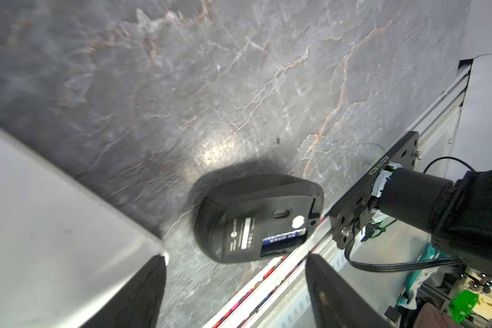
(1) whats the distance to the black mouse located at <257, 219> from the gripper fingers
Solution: 3 cm.
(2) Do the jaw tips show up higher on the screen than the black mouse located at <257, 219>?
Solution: No.
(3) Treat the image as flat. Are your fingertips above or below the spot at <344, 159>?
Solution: Below.
